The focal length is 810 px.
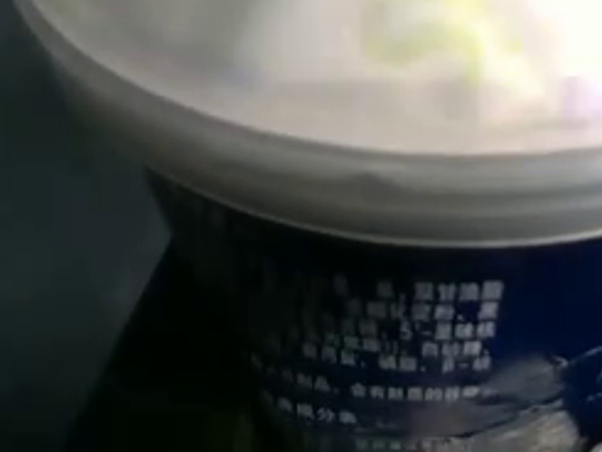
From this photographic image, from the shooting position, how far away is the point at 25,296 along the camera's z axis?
0.283 m

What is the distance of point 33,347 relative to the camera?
27.5 centimetres

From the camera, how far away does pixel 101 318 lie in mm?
283

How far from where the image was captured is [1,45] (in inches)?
13.49

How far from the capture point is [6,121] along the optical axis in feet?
1.050
